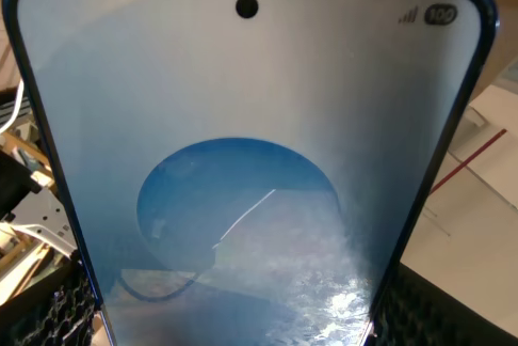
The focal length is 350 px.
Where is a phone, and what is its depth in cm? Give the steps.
Position in the image: (248, 91)
Edges: (48, 152), (442, 159)
Size in pixels = sqrt((442 - 48)^2 + (159 - 152)^2) = 394 px
Physical size ≈ 8.4 cm
Distance from the camera = focal length * physical size / size in pixels = 350 * 8.4 / 394 = 7.5 cm
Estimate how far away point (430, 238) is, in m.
3.210
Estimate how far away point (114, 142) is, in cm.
7.4
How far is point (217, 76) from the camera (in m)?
0.067
